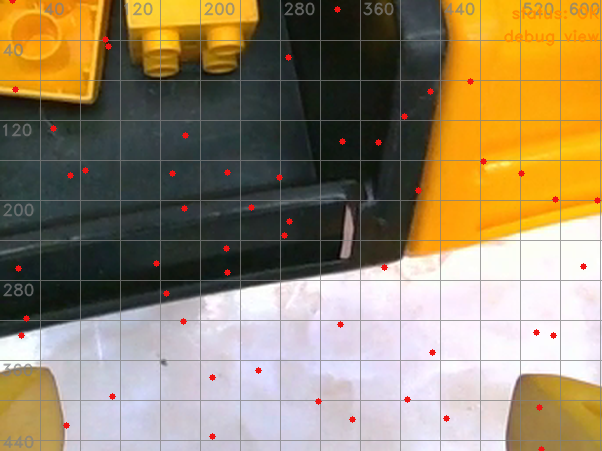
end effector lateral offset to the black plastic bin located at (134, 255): 3.3cm to the left.
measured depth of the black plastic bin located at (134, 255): 14.9cm.
